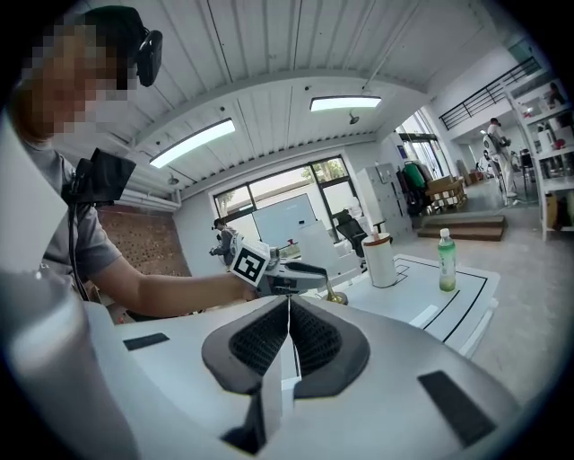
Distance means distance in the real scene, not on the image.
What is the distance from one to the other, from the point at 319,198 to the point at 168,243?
12.345 feet

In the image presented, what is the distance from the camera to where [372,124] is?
2.591 metres

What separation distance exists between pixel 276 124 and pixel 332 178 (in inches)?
77.96

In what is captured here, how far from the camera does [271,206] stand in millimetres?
2686

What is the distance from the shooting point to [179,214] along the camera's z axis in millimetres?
2895

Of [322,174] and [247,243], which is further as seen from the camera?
[322,174]

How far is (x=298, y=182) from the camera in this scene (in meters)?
3.322

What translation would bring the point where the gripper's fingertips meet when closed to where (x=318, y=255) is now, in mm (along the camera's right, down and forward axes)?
(128, 47, 406)

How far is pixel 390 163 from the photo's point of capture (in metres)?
2.695

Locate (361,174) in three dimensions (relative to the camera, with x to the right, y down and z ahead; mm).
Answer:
(1728, -1278, 2807)

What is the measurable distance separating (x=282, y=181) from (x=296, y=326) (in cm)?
345.5

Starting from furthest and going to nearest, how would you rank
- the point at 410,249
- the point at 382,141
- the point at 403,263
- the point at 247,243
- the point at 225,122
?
1. the point at 382,141
2. the point at 410,249
3. the point at 225,122
4. the point at 403,263
5. the point at 247,243

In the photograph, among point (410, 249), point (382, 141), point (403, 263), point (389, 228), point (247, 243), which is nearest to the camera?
point (247, 243)

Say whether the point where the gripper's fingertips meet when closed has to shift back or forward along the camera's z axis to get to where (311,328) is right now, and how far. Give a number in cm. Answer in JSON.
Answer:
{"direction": "back", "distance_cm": 2.7}

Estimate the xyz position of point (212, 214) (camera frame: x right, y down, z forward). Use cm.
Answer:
(-178.7, -36.8, 297.8)

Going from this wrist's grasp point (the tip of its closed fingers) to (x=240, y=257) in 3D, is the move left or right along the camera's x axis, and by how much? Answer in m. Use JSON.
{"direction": "left", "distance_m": 0.082}

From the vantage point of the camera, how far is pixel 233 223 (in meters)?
3.255

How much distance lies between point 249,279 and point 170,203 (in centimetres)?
328.6

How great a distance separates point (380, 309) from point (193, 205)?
3.781 m

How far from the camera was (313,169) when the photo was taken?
331.9cm

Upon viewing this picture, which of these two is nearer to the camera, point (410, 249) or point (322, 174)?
point (410, 249)

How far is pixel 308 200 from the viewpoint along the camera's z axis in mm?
2744

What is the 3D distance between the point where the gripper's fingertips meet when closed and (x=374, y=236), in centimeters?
58.9

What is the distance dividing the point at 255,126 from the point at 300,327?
256.7 centimetres

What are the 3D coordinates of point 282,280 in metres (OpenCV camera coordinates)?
(-0.011, 0.100, 0.258)

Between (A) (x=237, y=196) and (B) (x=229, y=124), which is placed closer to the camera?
(B) (x=229, y=124)

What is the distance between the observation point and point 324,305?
8.5 centimetres
